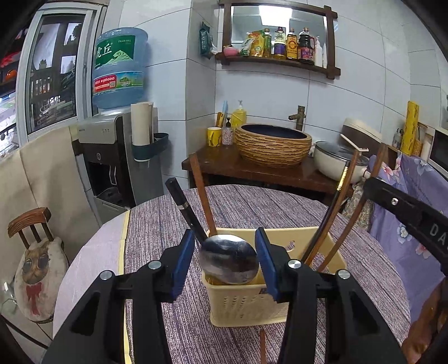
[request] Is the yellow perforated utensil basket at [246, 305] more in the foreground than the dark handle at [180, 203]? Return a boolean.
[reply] false
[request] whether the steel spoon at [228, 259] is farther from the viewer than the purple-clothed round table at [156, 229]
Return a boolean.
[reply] false
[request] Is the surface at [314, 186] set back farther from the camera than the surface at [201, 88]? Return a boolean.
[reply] false
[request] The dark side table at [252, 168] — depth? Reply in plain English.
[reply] The dark side table at [252, 168] is at a depth of 72.8 centimetres.
